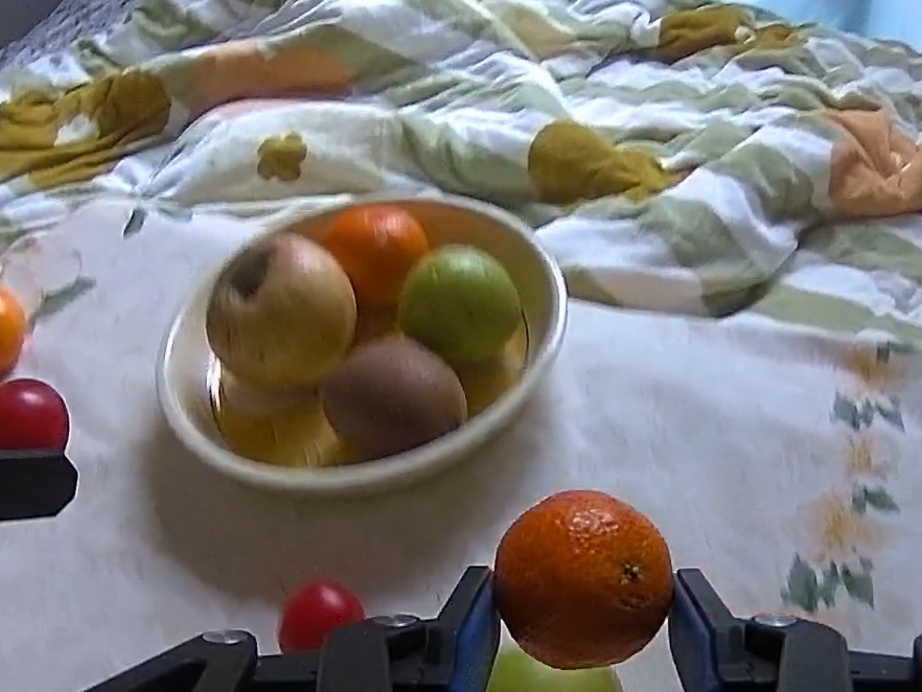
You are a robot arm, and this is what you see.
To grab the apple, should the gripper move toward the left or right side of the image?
left
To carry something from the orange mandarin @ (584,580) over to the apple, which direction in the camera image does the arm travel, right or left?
left
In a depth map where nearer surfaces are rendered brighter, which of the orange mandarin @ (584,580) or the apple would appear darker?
the apple
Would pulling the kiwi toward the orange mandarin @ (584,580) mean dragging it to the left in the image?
no
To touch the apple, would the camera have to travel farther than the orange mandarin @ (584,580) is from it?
yes
